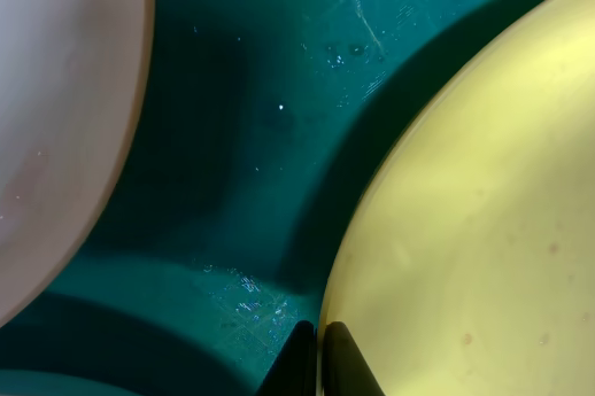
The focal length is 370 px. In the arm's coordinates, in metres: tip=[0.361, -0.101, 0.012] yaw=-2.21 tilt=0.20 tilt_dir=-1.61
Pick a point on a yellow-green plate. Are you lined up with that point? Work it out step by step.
Yellow-green plate: pixel (525, 230)
Spot straight below the gripper: (308, 304)
Offset right in the picture ≈ 0.064 m
Offset up in the picture ≈ 0.021 m
Picture right, in the arm's axes = (cos(yaw), sin(yaw)) = (cos(-2.21), sin(-2.21)) = (-0.597, -0.803)
Picture up, in the arm's axes = (-sin(yaw), cos(yaw)) = (0.803, -0.597)
Move = offset right × picture right + offset up × picture up = 0.064 × (-0.597, -0.803) + 0.021 × (0.803, -0.597) = (-0.021, -0.064) m
New position = tip + move = (0.361, -0.101) + (-0.021, -0.064) = (0.340, -0.165) m
Length of the move = √((-0.021)² + (-0.064)²) = 0.067 m
Lined up (within 0.02 m)? 0.067 ≥ 0.02, so no
